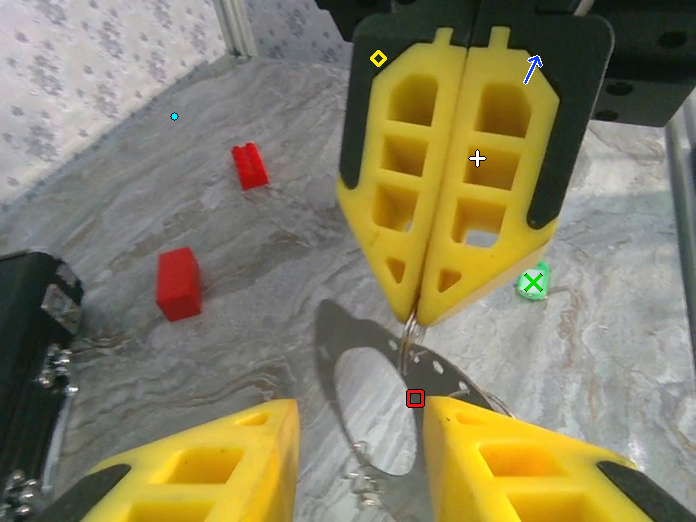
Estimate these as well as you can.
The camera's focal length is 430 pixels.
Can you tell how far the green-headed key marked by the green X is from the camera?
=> ~36.1 cm
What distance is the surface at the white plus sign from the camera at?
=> ~9.2 cm
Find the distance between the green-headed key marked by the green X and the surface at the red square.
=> ~14.7 cm
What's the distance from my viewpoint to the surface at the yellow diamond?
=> ~9.3 cm
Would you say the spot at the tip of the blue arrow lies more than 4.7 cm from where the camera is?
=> yep
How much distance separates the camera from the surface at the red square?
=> ~30.4 cm
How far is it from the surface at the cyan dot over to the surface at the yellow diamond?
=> ~63.5 cm
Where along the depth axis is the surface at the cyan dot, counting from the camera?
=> ~63.9 cm
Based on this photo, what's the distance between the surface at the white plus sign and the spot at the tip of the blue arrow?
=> ~2.2 cm
